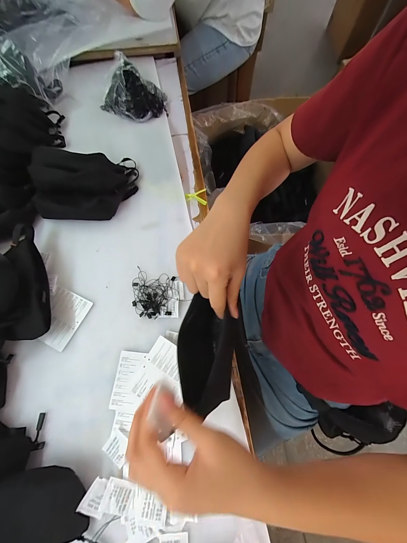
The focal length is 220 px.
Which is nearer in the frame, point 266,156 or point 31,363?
point 266,156

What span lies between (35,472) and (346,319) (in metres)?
0.462

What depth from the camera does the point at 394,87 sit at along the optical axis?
184mm

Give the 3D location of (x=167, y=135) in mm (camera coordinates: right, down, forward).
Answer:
(-91, -347, 550)

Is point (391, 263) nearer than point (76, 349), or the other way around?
point (391, 263)

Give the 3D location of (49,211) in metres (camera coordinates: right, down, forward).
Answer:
(-0.328, -0.129, 0.459)

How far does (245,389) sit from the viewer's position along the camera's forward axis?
0.427 metres

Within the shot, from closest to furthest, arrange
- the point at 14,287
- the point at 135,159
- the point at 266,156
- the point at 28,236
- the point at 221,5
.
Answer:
the point at 266,156, the point at 14,287, the point at 28,236, the point at 135,159, the point at 221,5

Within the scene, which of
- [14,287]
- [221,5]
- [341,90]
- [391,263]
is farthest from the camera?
[221,5]

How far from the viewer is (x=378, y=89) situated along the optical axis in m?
0.195

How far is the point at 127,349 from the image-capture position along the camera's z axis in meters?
0.389

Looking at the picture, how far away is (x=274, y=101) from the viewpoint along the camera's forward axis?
903mm

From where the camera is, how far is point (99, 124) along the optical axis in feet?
1.873

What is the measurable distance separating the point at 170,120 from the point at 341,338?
26.03 inches

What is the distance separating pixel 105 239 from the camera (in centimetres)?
46.4

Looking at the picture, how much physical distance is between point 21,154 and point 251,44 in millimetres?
982

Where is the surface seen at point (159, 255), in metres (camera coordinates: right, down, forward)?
(-0.092, -0.033, 0.452)

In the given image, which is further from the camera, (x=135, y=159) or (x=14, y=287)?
(x=135, y=159)

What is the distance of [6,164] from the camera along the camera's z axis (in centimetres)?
46.8

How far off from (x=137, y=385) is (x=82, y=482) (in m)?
0.148

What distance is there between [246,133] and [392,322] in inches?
38.74

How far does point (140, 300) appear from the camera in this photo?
413mm

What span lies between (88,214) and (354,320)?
49.3 cm
